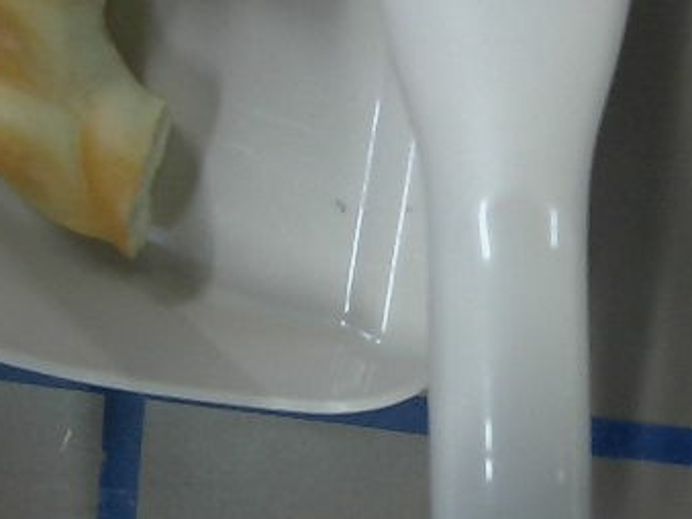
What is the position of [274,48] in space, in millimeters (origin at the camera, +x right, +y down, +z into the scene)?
(-16, -47, 214)

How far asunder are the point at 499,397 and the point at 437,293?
0.017 metres

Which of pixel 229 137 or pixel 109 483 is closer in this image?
pixel 229 137

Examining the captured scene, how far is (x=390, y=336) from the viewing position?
0.222m

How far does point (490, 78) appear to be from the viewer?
0.402 feet

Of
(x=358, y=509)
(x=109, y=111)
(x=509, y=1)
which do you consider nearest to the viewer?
(x=509, y=1)

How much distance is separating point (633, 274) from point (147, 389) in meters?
0.113

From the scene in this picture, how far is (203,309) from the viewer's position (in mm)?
226

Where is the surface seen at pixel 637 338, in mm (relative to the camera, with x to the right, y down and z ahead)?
(70, 19, 223)

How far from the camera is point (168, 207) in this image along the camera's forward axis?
22.5 cm

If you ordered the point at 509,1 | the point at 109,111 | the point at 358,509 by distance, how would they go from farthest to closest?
the point at 358,509
the point at 109,111
the point at 509,1

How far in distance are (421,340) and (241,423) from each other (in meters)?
0.053

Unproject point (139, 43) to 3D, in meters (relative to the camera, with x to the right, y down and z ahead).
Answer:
(-0.046, -0.048, 0.216)

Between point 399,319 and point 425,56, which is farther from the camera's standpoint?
point 399,319

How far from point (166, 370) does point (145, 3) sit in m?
0.081

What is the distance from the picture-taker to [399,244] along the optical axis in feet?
0.719

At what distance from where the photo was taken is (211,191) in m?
0.223

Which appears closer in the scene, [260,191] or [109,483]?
[260,191]

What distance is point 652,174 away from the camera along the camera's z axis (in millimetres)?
213

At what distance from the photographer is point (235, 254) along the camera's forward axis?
0.741 ft

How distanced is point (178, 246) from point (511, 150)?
12.0cm

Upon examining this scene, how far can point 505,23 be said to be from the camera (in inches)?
4.75

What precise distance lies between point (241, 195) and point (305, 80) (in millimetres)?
30
